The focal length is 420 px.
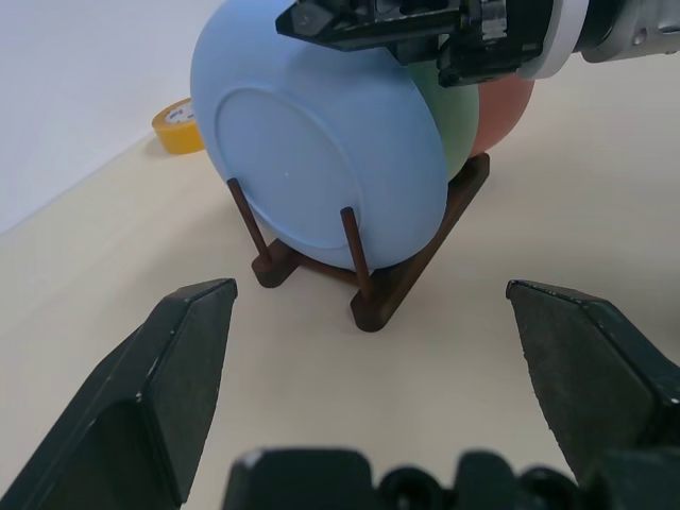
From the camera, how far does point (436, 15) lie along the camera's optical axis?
15.3 centimetres

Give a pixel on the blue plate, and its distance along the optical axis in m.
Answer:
(318,148), 0.212 m

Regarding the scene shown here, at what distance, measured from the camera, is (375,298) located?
0.269 metres

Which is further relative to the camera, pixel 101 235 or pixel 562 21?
pixel 101 235

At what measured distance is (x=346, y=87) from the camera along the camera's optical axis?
0.186 metres

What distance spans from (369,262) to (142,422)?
0.690ft

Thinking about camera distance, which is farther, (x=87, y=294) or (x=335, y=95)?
(x=87, y=294)

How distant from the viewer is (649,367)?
0.064m

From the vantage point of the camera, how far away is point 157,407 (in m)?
0.061

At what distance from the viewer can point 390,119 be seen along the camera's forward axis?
189 millimetres

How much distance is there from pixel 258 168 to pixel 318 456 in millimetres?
225

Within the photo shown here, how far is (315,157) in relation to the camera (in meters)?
0.218

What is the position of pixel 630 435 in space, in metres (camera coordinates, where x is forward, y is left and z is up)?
(0.064, -0.045, -0.028)

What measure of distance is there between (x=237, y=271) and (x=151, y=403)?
29.2 cm

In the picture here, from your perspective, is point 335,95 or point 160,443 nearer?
point 160,443

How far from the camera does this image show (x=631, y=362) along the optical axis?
0.213 ft

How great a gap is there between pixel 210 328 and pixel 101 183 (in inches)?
21.37

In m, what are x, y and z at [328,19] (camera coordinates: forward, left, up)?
(0.157, 0.004, 0.090)
